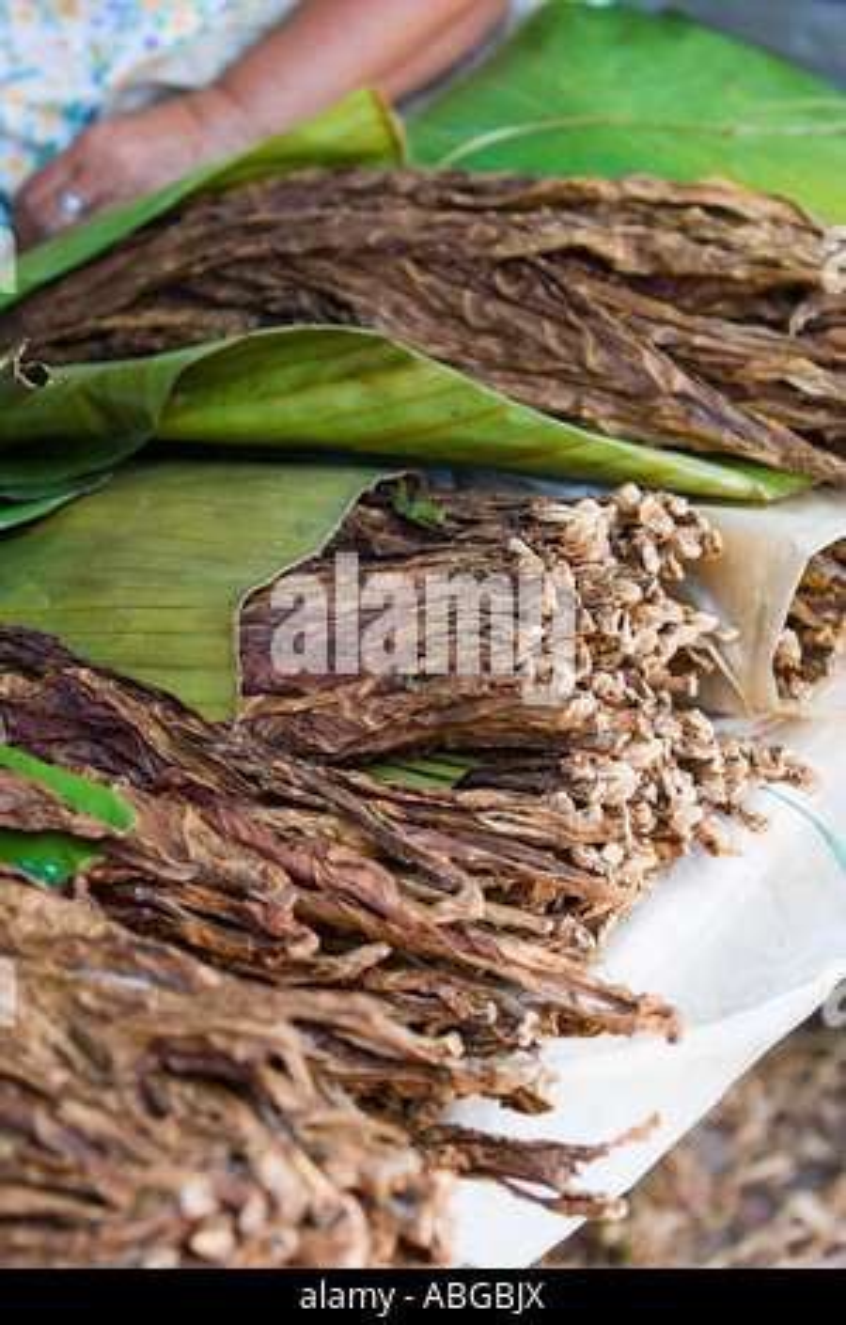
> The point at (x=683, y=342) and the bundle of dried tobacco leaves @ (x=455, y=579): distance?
About 8.4 inches.
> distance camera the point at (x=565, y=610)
About 41.5 inches.
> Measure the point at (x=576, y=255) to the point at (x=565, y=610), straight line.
About 9.7 inches.
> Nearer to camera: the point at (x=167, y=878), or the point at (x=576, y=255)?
The point at (x=167, y=878).
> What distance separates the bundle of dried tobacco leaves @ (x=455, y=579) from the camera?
About 41.9 inches.
